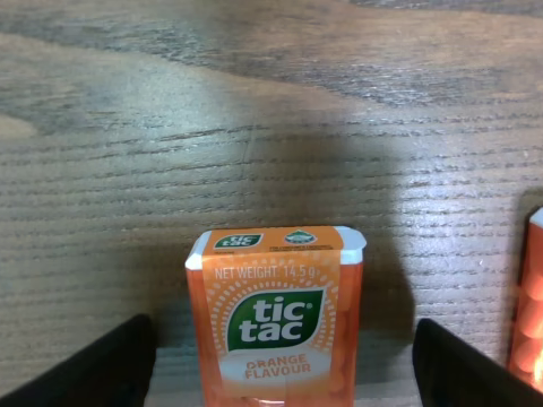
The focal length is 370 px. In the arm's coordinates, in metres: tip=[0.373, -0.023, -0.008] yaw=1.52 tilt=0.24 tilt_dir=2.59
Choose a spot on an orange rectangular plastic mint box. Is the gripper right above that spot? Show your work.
Orange rectangular plastic mint box: at (275, 317)
Spot straight below the gripper: (277, 340)
Offset right in the picture ~ -0.001 m
Offset up in the picture ~ 0.014 m
Picture right, in the arm's axes = (cos(yaw), sin(yaw)) = (cos(1.52), sin(1.52)) = (0.051, 0.999)
Picture up, in the arm's axes = (-sin(yaw), cos(yaw)) = (-0.999, 0.051)
Move = offset right * picture right + offset up * picture up = -0.001 * (0.051, 0.999) + 0.014 * (-0.999, 0.051) = (-0.014, 0.000) m
Goal = tip + move = (0.373, -0.023) + (-0.014, 0.000) = (0.359, -0.023) m
Length of the move = sqrt((-0.014)**2 + 0.000**2) = 0.014 m
Lined up (within 0.02 m)? 0.014 < 0.02, so yes
